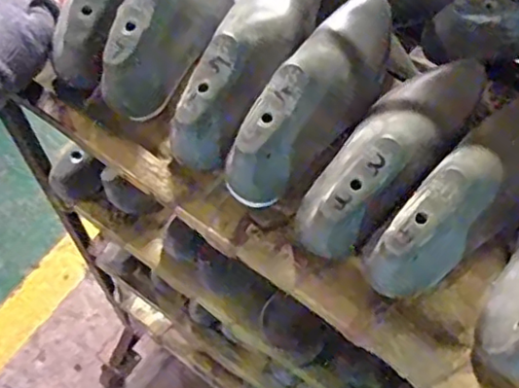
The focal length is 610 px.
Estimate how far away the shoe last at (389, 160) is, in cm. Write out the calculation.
Opposite edges: (473, 61), (303, 250)
True span ≈ 20.4 cm
Span in the image = √((473 - 303)² + (250 - 61)²) = 254 px
Depth = focal length · true span / span in the image = 610 · 20.4 / 254 = 49.0 cm
